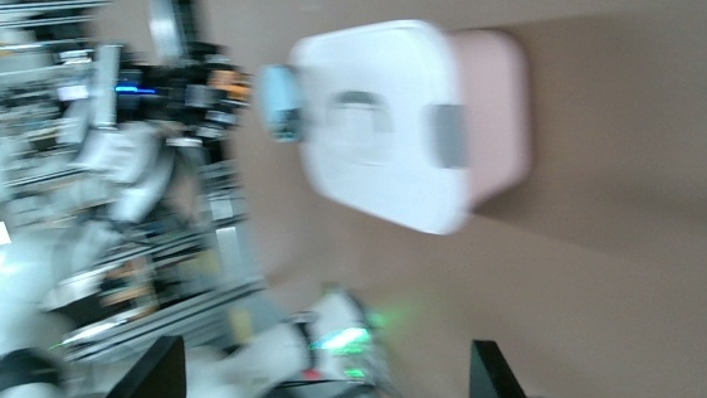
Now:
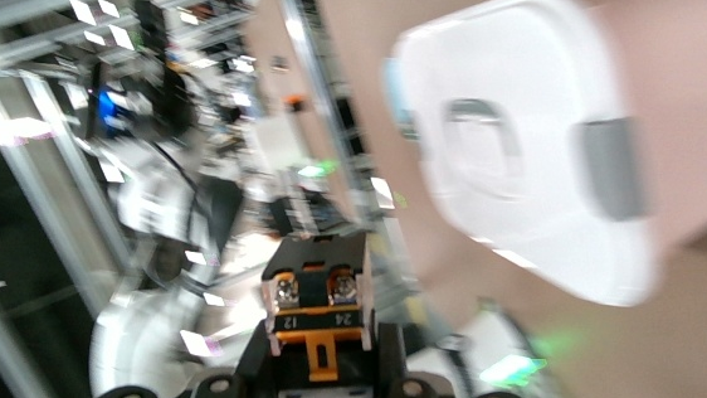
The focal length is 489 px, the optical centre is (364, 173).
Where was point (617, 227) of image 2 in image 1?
[446, 172]
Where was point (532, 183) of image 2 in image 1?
[393, 150]
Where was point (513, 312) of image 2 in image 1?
[355, 291]
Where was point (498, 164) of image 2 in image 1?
[370, 139]
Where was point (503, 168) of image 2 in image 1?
[373, 141]
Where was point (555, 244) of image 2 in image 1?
[404, 195]
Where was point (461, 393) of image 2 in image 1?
[305, 362]
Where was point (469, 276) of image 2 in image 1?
[318, 265]
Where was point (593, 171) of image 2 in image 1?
[433, 138]
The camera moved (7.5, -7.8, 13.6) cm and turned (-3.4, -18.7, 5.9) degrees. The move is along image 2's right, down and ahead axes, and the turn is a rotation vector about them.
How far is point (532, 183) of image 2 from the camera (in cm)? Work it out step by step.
In image 1: (393, 150)
Lens distortion: small
Corrected for the turn = (393, 150) rotated by (3.4, 18.7, -5.9) degrees = (558, 106)
Shift in y = 106 - 183 = -77 px
Pixels from centre = 106 - 173 = -67 px
Depth = (focal length × move down - pixels from centre × move ahead) / shift = (489 × (-7.8) - (-67) × 13.6) / (-77) = (-3814.2 - (-911.2)) / (-77) = -2903 / (-77) = 37.7 cm
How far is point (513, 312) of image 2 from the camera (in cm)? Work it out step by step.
In image 1: (355, 291)
Lens distortion: small
Corrected for the turn = (355, 291) rotated by (3.4, 18.7, -5.9) degrees = (530, 258)
Shift in y = 258 - 312 = -54 px
Pixels from centre = 258 - 173 = 85 px
Depth = (focal length × move down - pixels from centre × move ahead) / shift = (489 × (-7.8) - 85 × 13.6) / (-54) = (-3814.2 - 1156) / (-54) = -4970.2 / (-54) = 92.0 cm
